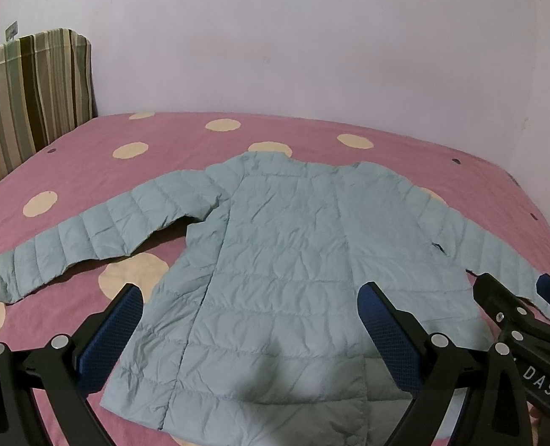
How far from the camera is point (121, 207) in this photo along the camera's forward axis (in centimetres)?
39.2

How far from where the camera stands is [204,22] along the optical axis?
0.653m

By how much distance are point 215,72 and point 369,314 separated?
0.899m

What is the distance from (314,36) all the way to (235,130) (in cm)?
40.3

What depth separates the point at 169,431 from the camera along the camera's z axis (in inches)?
6.35

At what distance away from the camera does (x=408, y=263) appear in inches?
13.53

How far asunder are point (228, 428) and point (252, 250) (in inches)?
8.59

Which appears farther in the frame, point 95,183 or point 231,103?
point 231,103

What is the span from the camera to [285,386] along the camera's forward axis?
8.11 inches

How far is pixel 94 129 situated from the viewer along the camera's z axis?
75.1 centimetres

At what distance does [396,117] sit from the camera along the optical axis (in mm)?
772

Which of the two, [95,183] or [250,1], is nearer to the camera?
[95,183]

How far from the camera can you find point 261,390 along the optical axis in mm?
204

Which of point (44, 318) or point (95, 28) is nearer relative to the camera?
point (44, 318)

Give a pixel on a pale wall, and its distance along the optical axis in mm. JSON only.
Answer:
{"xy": [293, 26], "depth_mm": 644}

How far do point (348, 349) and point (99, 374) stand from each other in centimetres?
23.3

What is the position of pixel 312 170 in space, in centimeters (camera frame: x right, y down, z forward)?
(7.6, -10.6, 51.8)

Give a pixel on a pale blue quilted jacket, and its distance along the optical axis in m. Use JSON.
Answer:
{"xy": [285, 261], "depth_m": 0.327}

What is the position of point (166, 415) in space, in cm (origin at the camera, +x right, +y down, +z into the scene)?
(-9.3, 17.6, 17.2)
